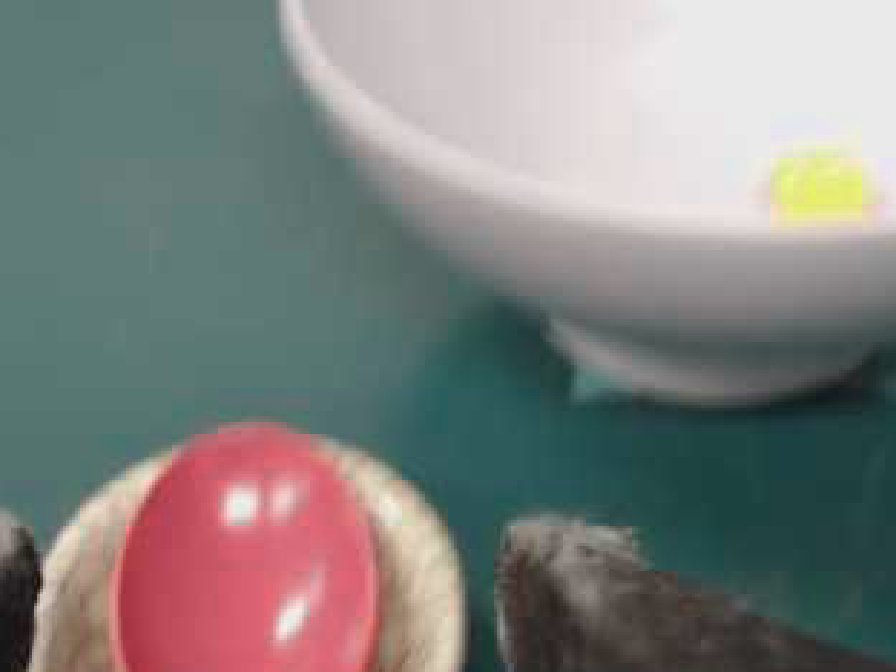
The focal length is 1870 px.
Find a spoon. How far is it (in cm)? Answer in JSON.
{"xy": [245, 624], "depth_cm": 26.6}
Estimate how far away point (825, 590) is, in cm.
29.6
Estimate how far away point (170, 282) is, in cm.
37.1
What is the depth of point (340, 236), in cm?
37.7
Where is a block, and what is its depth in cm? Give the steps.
Position in the image: (819, 185)
Edges: (769, 190), (867, 183)
Apparent span = √((867 - 769)² + (190 - 183)²) = 98 px
Real span ≈ 1.7 cm
Distance from the camera = focal length · real span / apparent span = 1870 · 1.7 / 98 = 32.4 cm
